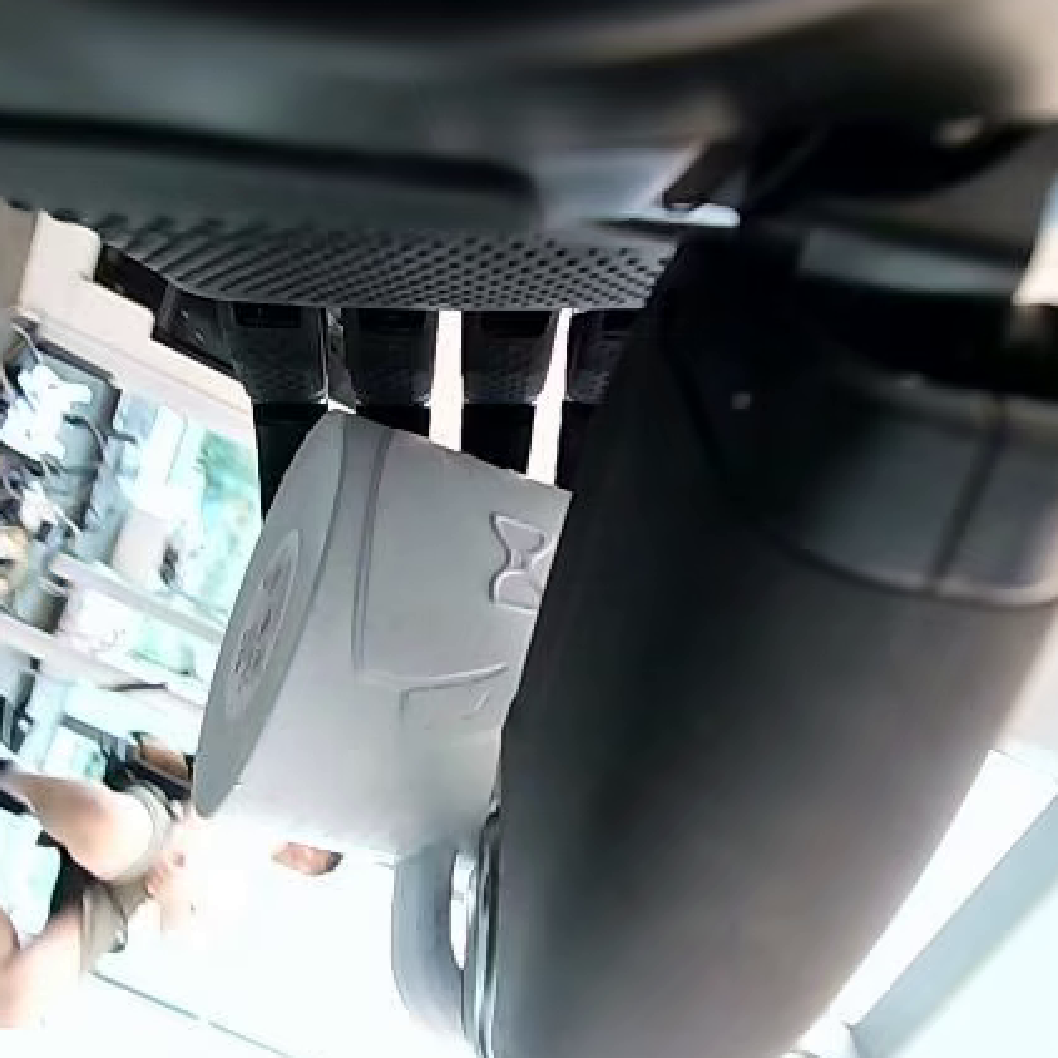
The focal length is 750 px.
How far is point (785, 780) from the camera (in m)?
0.054
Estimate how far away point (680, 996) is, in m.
0.064
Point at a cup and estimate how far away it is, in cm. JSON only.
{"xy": [382, 635], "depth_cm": 10.1}
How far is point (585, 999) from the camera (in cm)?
6.8
